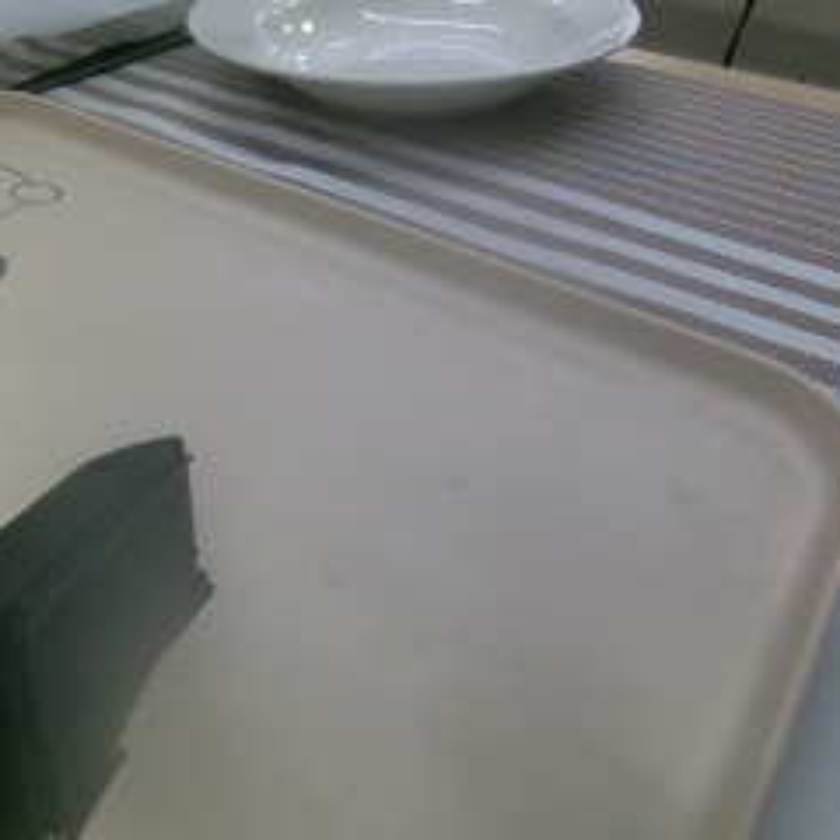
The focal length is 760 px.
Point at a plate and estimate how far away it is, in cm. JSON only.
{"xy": [390, 57], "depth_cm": 38.7}
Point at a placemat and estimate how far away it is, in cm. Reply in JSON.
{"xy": [715, 201], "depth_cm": 28.2}
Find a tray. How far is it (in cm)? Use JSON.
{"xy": [530, 491], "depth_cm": 17.5}
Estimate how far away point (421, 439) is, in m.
0.187
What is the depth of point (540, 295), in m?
0.222
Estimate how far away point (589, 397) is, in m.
0.199
